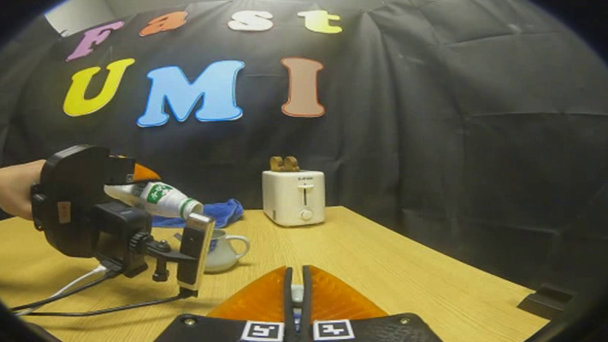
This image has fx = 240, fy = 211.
Which is the more faraway one, the spot at pixel (x=472, y=122) or the spot at pixel (x=186, y=71)?

spot at pixel (x=186, y=71)

closer to camera: the spot at pixel (x=175, y=224) or the spot at pixel (x=388, y=217)?

spot at pixel (x=175, y=224)

Depth reading at the spot at pixel (x=429, y=68)? (Unit: cm) Leave out the unit.

64.0

I'd like the distance from the camera to the spot at pixel (x=113, y=71). (Unit: cm) Leave out the unit.

60.3

